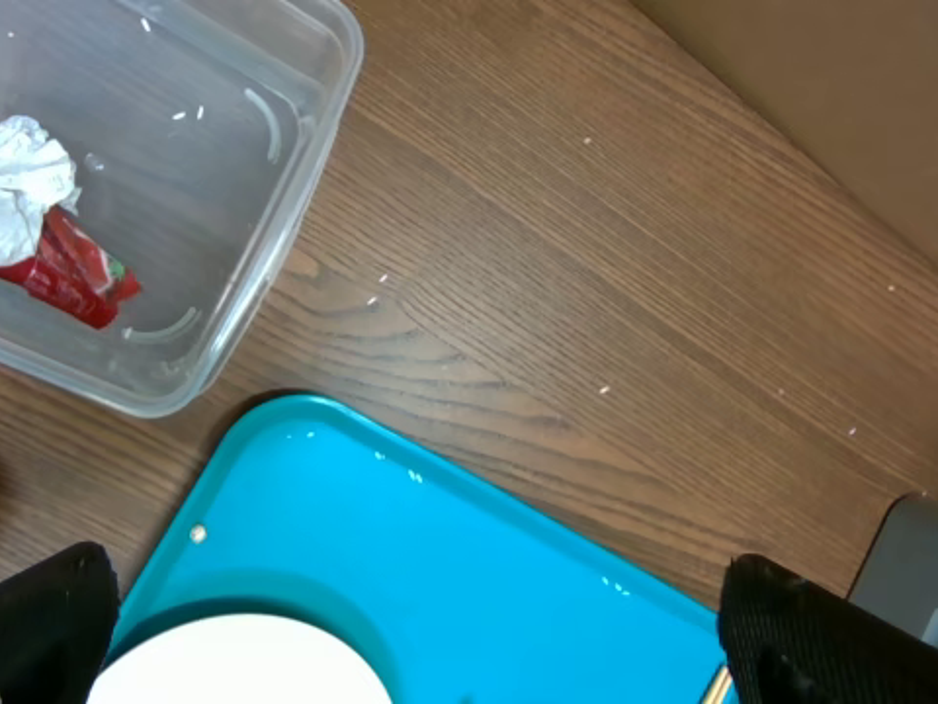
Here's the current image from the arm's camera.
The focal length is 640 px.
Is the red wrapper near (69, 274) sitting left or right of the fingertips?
Left.
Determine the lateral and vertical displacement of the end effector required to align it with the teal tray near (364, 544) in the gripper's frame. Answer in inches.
Left by 1.3 inches, down by 7.5 inches.
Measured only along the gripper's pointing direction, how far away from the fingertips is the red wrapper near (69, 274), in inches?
About 8.3 inches.
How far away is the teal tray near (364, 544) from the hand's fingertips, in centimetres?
About 28.8 centimetres.
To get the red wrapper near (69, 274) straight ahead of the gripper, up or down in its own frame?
Down.
